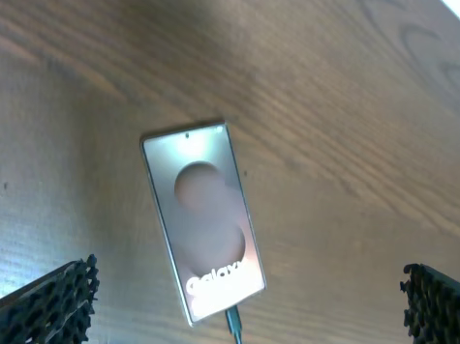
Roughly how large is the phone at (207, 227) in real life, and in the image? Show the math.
Actual size ~ 15.9 cm
Endpoints: (183, 131), (227, 307)
Apparent size = sqrt((227 - 183)**2 + (307 - 131)**2) = 181 px
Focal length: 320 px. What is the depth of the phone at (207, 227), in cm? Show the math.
Distance = focal length * actual size / apparent size = 320 * 15.9 / 181 = 28.1 cm
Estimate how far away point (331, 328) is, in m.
0.351
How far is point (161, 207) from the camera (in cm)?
25.5
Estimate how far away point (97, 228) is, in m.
0.239
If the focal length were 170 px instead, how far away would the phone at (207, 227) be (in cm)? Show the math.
Distance = focal length * actual size / apparent size = 170 * 15.9 / 181 = 14.9 cm
